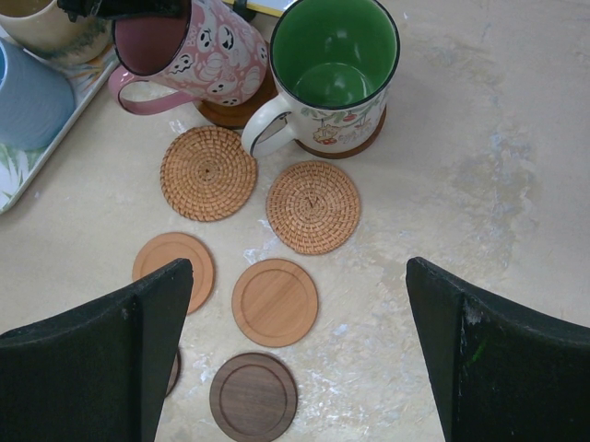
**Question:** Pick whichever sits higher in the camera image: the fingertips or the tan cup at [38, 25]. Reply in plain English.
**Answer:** The tan cup at [38, 25] is higher in the camera image.

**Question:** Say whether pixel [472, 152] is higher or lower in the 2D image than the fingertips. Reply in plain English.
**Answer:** In the 2D image, pixel [472, 152] appears higher than the fingertips.

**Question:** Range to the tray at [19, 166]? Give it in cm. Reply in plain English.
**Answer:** Looking through the camera, the tray at [19, 166] is about 41.2 centimetres away.

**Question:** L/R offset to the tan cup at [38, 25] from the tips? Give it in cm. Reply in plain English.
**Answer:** The lateral offset of the tan cup at [38, 25] from the gripper fingertips is 24.8 centimetres left.

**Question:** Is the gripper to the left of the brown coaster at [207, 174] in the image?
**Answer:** Nope

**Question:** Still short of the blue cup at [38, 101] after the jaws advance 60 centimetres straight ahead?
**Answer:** Nope

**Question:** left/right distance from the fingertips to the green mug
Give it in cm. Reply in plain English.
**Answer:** The lateral move that lines the hand up with the green mug is 3.4 centimetres right.

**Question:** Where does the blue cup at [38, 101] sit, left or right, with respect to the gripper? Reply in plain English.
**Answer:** In this image, the blue cup at [38, 101] sits on the gripper's left.

